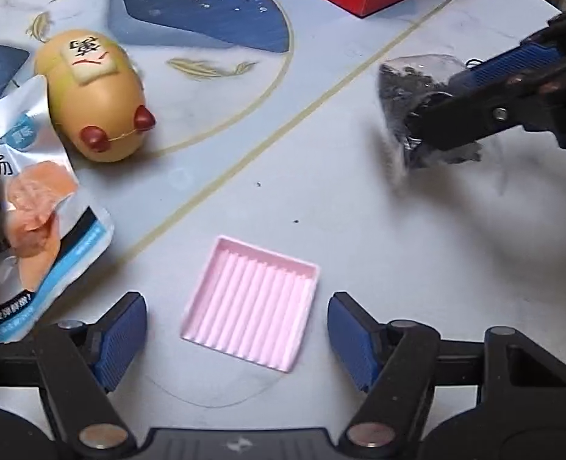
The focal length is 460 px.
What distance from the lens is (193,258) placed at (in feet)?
0.60

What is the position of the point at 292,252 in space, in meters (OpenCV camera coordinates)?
(0.004, 0.010, 0.191)

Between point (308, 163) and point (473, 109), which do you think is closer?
point (473, 109)

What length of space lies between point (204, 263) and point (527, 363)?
127mm

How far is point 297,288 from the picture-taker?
0.18 meters

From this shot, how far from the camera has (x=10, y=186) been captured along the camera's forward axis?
0.16 m

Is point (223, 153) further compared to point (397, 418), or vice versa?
point (223, 153)

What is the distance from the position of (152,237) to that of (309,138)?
0.10 metres

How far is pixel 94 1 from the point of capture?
0.28m

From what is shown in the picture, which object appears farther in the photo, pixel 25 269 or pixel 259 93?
pixel 259 93

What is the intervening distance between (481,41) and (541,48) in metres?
0.18

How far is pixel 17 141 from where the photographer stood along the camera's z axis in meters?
0.17

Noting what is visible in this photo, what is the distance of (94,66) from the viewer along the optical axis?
0.556 feet

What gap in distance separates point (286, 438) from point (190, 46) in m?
0.25

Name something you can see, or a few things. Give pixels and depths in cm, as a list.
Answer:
- white-and-blue snack packet (42, 213): 16.1 cm
- bench (457, 226): 21.2 cm

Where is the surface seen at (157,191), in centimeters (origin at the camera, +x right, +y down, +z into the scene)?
(-5.6, -1.7, 19.8)

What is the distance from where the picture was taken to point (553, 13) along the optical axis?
399 millimetres

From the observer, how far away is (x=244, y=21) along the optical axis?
0.28 meters
